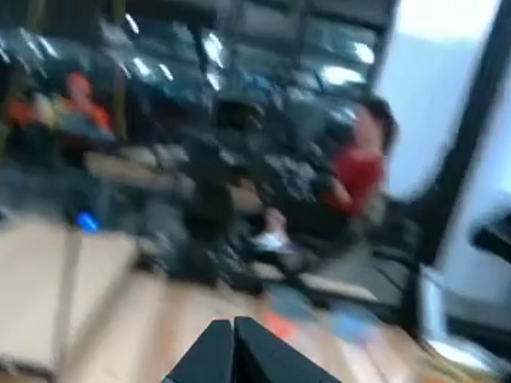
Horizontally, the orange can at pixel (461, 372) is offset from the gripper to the right.
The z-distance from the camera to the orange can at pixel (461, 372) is 41.2 centimeters.
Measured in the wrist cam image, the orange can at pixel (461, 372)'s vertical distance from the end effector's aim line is 18.1 centimeters down.
